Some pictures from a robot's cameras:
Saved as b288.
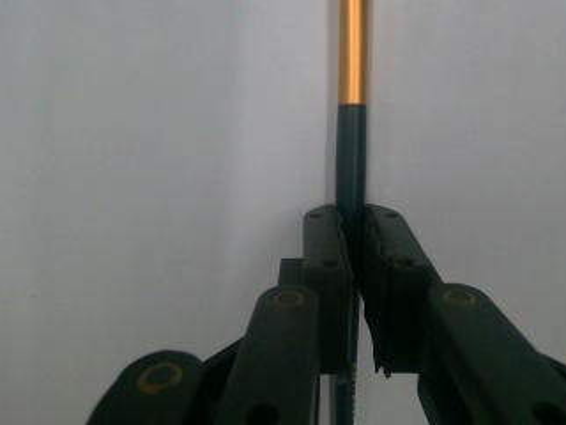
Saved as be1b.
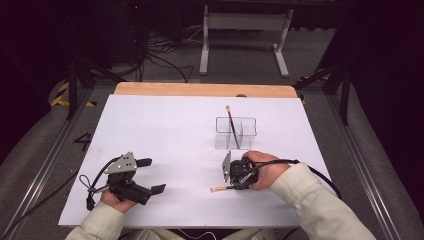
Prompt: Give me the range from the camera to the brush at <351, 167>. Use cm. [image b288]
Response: 9.6

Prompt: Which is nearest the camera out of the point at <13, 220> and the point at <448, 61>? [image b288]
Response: point at <448, 61>

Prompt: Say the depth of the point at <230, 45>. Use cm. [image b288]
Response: 10.3

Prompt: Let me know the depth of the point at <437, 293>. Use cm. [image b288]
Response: 6.6

